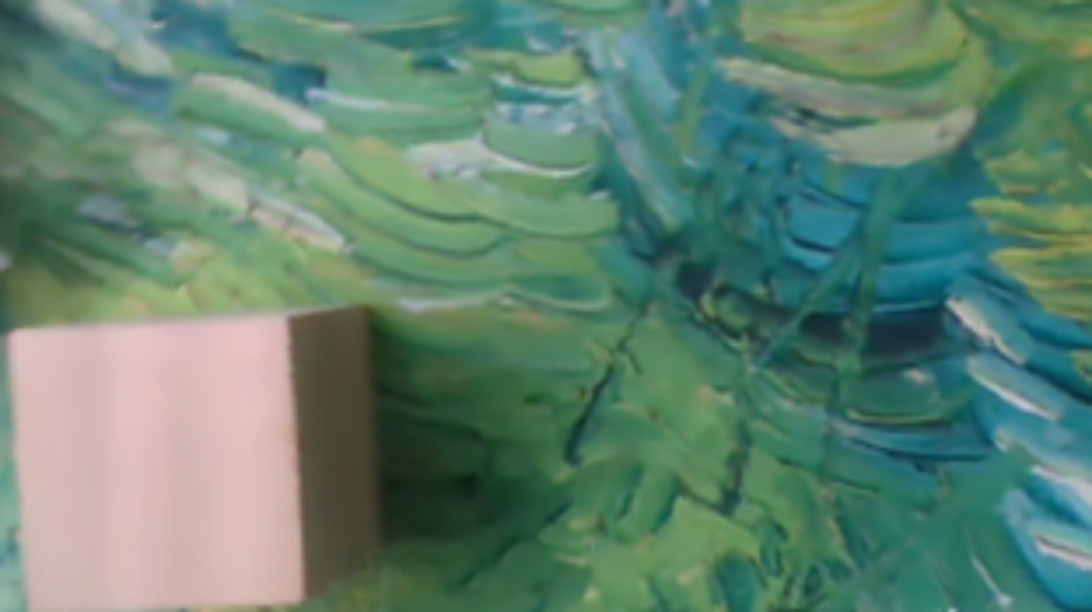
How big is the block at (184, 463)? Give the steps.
True size ~ 7.4 cm
Edge pixels: (19, 474), (372, 452)
Apparent size = sqrt((372 - 19)**2 + (474 - 452)**2) = 354 px
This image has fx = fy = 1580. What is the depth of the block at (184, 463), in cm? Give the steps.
Depth = focal length * true size / apparent size = 1580 * 7.4 / 354 = 33.0 cm
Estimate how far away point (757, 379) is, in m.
0.37
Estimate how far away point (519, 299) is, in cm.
37.1
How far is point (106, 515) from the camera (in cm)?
32.0
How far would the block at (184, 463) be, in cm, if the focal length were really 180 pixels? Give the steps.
Depth = focal length * true size / apparent size = 180 * 7.4 / 354 = 3.8 cm
